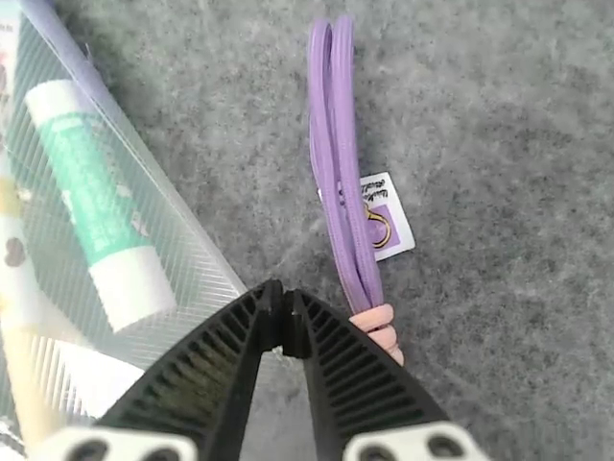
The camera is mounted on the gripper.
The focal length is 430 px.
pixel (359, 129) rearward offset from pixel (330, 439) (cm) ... 8.3
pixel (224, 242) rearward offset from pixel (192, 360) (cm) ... 5.6
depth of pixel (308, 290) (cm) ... 14.8
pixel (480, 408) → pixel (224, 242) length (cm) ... 10.1
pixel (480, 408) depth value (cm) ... 14.1
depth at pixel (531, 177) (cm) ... 15.8
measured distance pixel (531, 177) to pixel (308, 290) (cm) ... 9.1
